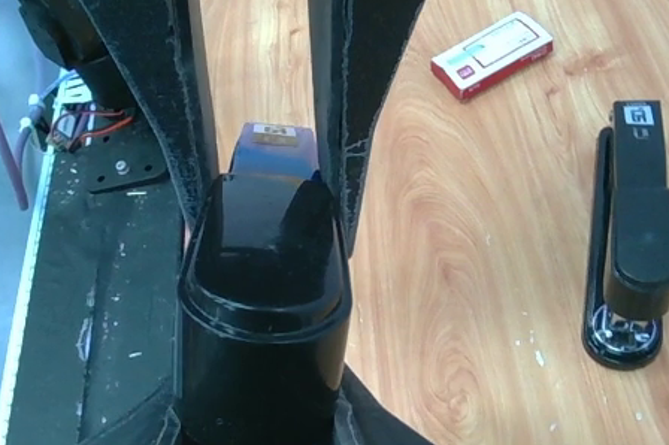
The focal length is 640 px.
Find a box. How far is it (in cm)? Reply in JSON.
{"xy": [503, 48], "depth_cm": 42.9}
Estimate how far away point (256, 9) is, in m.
0.547
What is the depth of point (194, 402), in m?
0.100
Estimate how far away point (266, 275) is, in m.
0.096
